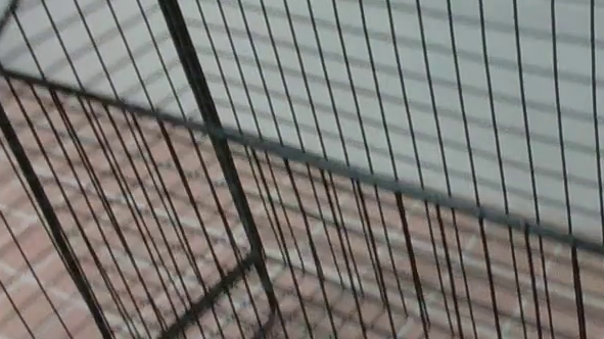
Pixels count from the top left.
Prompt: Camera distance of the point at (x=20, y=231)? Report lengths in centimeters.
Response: 67 centimeters

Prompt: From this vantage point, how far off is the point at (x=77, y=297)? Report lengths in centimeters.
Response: 59 centimeters

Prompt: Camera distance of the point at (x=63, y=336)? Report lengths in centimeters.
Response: 56 centimeters

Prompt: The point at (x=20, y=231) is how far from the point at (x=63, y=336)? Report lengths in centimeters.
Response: 13 centimeters

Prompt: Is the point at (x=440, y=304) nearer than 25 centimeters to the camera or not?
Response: No

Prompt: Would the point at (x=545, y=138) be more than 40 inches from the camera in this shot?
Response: No

